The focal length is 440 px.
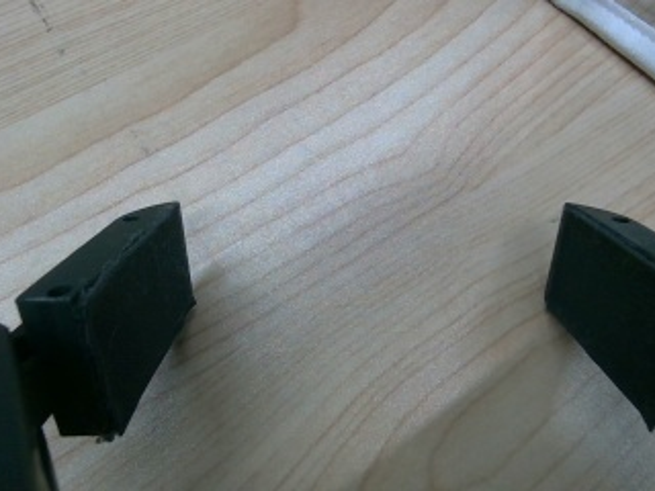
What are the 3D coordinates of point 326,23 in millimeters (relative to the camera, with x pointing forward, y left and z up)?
(131, 0, 66)

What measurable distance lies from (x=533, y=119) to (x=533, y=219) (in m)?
0.031

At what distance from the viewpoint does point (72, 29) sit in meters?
0.130

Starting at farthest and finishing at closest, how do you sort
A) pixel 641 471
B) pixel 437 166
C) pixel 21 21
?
pixel 21 21, pixel 437 166, pixel 641 471

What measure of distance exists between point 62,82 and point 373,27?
89 mm

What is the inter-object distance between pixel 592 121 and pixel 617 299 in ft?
0.223

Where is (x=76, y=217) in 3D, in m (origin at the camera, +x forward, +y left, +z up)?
(0.106, 0.059, 0.007)

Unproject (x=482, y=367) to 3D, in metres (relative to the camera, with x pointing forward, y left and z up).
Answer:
(0.092, -0.032, -0.026)

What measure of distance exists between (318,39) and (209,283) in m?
0.078

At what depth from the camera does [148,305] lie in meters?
0.074

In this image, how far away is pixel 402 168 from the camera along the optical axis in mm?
111

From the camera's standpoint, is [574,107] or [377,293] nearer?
[377,293]

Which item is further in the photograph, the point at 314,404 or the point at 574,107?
the point at 574,107

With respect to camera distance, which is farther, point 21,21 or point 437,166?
point 21,21

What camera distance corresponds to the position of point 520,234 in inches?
4.08

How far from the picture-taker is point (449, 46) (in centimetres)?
12.7

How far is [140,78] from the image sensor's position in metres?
0.123

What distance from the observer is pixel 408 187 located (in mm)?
109

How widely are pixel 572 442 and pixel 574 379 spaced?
0.012 m

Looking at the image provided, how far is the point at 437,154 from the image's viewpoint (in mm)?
113

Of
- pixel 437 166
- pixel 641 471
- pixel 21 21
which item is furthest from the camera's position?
pixel 21 21

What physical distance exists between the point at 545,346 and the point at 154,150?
0.104m

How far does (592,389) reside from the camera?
89 millimetres
